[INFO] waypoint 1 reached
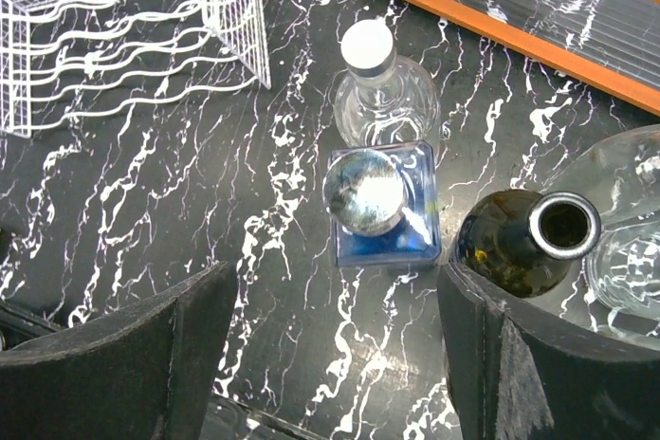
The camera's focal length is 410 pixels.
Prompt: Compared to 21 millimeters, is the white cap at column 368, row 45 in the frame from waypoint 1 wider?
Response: yes

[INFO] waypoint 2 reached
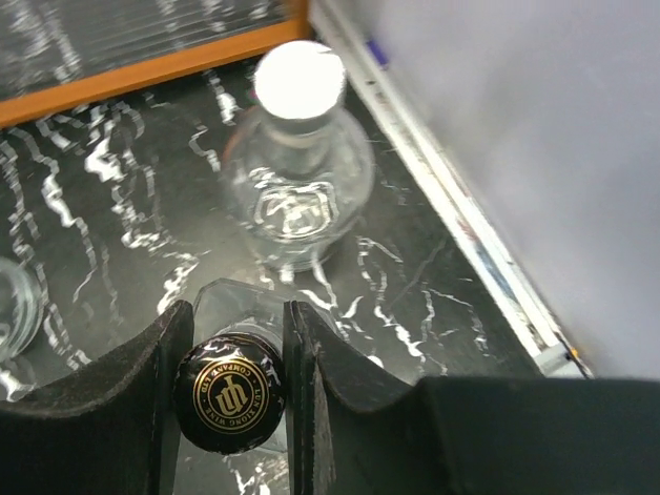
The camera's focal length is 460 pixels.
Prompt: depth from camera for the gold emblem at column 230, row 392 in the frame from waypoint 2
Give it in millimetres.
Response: About 111 millimeters.

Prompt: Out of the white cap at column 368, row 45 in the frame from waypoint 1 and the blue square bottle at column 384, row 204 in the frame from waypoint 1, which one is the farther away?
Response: The white cap is farther.

